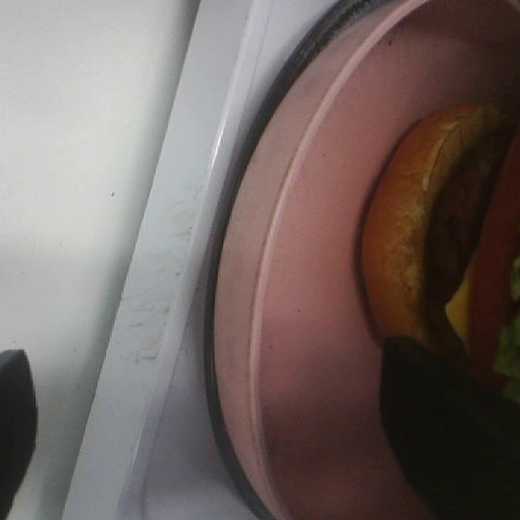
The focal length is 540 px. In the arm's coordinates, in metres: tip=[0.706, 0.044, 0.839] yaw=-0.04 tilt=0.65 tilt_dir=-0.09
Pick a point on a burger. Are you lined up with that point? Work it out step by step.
Burger: pixel (454, 244)
Going straight down, the gripper lands at: (42, 254)
Gap right in the picture: about 0.104 m
Gap up in the picture: about 0.007 m
Picture right, in the arm's axes = (cos(yaw), sin(yaw)) = (cos(-0.04), sin(-0.04)) = (0.999, -0.040)
Picture up, in the arm's axes = (-sin(yaw), cos(yaw)) = (0.040, 0.999)
Move = gap right * picture right + gap up * picture up = 0.104 * (0.999, -0.040) + 0.007 * (0.040, 0.999) = (0.104, 0.003) m
Target = tip + move = (0.706, 0.044) + (0.104, 0.003) = (0.810, 0.047) m
Length of the move = sqrt(0.104^2 + 0.003^2) = 0.104 m
Lined up (within 0.02 m)? 0.104 >= 0.02, so no
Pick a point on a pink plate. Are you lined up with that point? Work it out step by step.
Pink plate: pixel (298, 354)
Going straight down, the gripper lands at: (42, 254)
Gap right in the picture: about 0.070 m
Gap up in the picture: about -0.038 m
Picture right, in the arm's axes = (cos(yaw), sin(yaw)) = (cos(-0.04), sin(-0.04)) = (0.999, -0.040)
Picture up, in the arm's axes = (-sin(yaw), cos(yaw)) = (0.040, 0.999)
Move = gap right * picture right + gap up * picture up = 0.070 * (0.999, -0.040) + (-0.038) * (0.040, 0.999) = (0.068, -0.041) m
Target = tip + move = (0.706, 0.044) + (0.068, -0.041) = (0.774, 0.003) m
Length of the move = sqrt(0.068^2 + (-0.041)^2) = 0.079 m
Lined up (within 0.02 m)? 0.079 >= 0.02, so no
